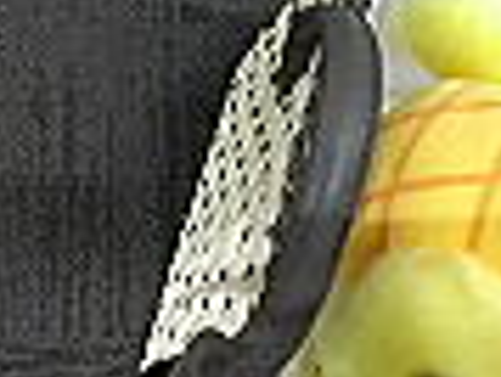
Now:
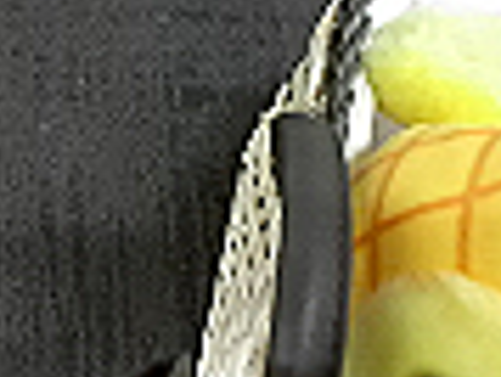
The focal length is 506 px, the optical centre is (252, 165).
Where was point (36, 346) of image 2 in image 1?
[20, 224]
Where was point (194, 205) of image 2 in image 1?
[181, 115]
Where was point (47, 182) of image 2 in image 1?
[43, 74]
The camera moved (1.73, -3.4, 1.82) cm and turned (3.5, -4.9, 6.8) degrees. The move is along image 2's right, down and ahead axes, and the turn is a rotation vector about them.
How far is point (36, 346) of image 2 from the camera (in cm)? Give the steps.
Same point in image 1: (20, 224)
Lens distortion: small
Corrected for the turn = (20, 224) rotated by (-3.5, 4.9, -6.8) degrees = (78, 277)
Shift in y = 277 − 346 = -69 px
Pixels from centre = 277 − 165 = 112 px
Depth = (focal length × move down − pixels from centre × move ahead) / shift = (506 × (-3.4) − 112 × 1.82) / (-69) = (-1720.4 − 203.84) / (-69) = -1924.24 / (-69) = 27.9 cm
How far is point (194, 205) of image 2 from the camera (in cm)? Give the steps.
Same point in image 1: (181, 115)
Lens distortion: small
Corrected for the turn = (181, 115) rotated by (-3.5, 4.9, -6.8) degrees = (221, 152)
Shift in y = 152 − 205 = -53 px
Pixels from centre = 152 − 165 = -13 px
Depth = (focal length × move down − pixels from centre × move ahead) / shift = (506 × (-3.4) − (-13) × 1.82) / (-53) = (-1720.4 − (-23.66)) / (-53) = -1696.74 / (-53) = 32.0 cm
